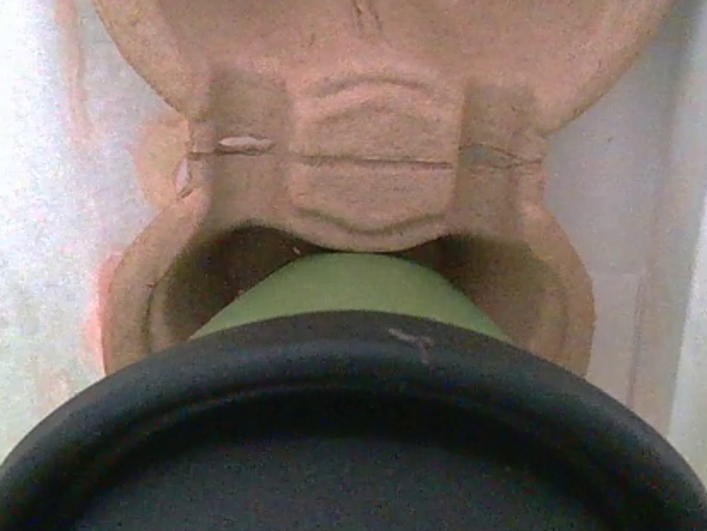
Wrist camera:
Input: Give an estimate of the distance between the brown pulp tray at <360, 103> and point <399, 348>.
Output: 0.074 meters
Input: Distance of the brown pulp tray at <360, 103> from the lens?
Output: 0.128 meters
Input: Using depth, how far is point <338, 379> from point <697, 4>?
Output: 0.136 meters
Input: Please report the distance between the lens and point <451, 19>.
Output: 0.143 meters
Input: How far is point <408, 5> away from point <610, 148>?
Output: 0.062 meters
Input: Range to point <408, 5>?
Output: 0.143 meters
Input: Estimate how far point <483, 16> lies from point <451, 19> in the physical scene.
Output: 0.007 meters
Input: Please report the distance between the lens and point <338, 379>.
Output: 0.065 meters
